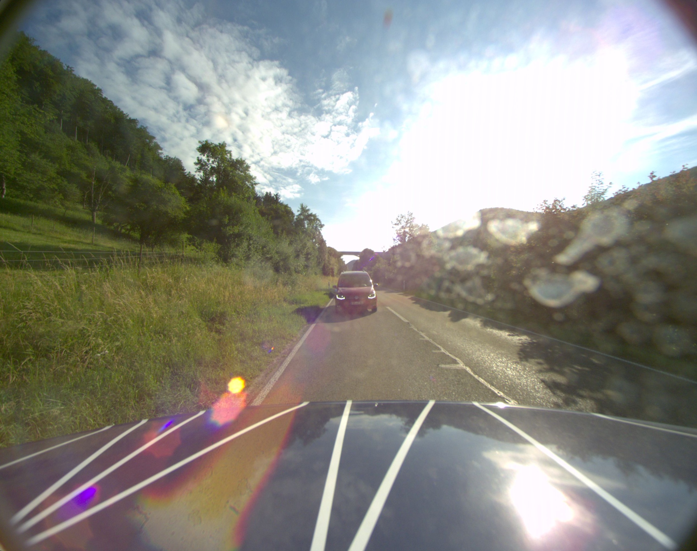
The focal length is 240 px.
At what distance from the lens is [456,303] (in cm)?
1417

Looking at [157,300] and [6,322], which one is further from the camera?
[157,300]

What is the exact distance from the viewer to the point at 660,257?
5866mm

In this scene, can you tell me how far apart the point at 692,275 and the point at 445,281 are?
55.1 ft

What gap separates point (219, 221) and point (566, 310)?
1659cm

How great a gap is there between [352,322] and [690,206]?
8972 millimetres

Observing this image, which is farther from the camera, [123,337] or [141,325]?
[141,325]

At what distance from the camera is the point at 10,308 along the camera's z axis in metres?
3.96

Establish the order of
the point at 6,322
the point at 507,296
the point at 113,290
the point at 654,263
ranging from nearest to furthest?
1. the point at 6,322
2. the point at 113,290
3. the point at 654,263
4. the point at 507,296

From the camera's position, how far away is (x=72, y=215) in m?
29.8

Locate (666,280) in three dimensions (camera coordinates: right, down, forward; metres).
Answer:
(7.94, 0.05, 6.14)

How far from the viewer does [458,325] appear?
26.0 ft

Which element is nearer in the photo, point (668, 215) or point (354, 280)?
point (668, 215)

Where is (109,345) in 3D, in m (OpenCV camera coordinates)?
(-3.90, 1.08, 3.96)

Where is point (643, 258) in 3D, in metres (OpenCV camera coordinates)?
(7.72, -0.51, 6.44)

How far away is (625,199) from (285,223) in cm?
2169

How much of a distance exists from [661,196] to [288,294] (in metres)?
14.4

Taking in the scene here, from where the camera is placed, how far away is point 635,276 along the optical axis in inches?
237

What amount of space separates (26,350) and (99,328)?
2.49 ft

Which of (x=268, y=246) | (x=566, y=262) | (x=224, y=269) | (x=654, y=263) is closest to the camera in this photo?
(x=654, y=263)

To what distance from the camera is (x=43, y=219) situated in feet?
70.0

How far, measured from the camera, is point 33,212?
947 inches

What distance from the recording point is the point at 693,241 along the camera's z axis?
206 inches
